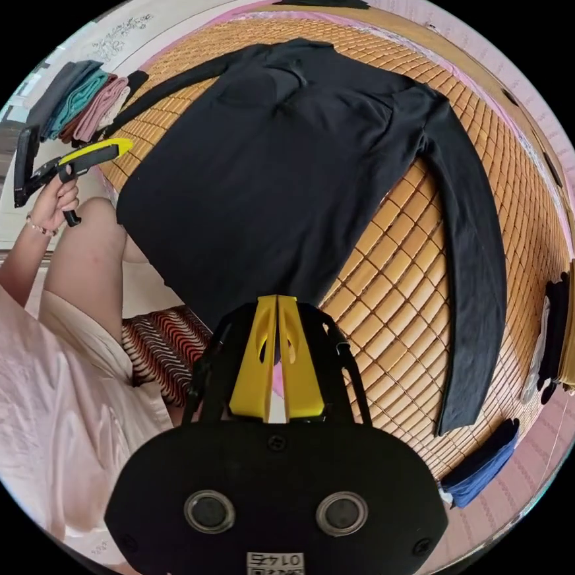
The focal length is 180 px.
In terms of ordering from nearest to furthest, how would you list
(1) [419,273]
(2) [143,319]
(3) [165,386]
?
1. (1) [419,273]
2. (3) [165,386]
3. (2) [143,319]

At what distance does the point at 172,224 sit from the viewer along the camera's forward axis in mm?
204

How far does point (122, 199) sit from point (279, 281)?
307 mm

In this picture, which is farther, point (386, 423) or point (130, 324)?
point (130, 324)

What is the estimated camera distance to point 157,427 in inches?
6.78

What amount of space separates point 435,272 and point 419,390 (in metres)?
0.139

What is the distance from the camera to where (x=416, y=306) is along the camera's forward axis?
0.555 feet

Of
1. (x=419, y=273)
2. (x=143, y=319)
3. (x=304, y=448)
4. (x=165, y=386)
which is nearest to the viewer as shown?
(x=304, y=448)

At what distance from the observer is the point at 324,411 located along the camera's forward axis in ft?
0.186

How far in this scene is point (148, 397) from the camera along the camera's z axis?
19.7 centimetres

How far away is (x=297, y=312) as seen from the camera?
0.101m

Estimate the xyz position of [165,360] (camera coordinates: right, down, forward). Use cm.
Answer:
(-22.0, 13.0, 27.4)

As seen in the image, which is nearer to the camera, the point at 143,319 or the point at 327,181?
the point at 327,181

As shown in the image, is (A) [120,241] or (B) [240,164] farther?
(A) [120,241]

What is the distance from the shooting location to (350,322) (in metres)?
0.180

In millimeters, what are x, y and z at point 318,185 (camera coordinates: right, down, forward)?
(32, -106, 175)

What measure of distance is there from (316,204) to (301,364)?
158 mm

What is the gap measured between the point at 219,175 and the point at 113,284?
0.283 meters

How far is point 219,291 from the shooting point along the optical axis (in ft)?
0.648

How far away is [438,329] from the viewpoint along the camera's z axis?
0.165 m

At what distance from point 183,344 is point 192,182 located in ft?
0.994

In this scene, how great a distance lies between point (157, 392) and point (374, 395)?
31.0 cm

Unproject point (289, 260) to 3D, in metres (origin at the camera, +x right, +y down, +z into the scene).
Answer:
(0.002, -0.027, 0.184)
